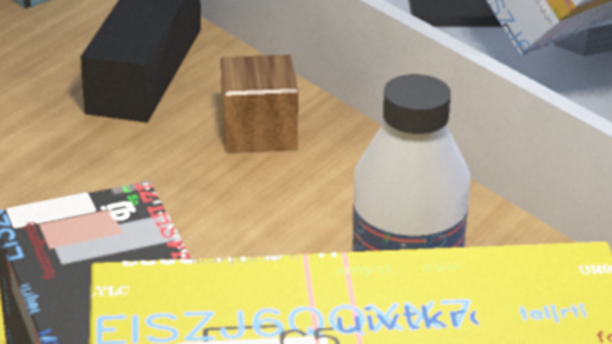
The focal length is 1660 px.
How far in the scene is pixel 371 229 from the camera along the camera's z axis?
2.479 feet

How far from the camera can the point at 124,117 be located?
986 mm

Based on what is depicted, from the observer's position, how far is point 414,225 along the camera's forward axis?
745mm

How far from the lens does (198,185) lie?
36.72 inches

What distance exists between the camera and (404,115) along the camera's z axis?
728 mm

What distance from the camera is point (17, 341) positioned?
2.108 ft

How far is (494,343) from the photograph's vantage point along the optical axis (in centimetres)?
50.5

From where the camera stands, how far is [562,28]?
3.114 feet
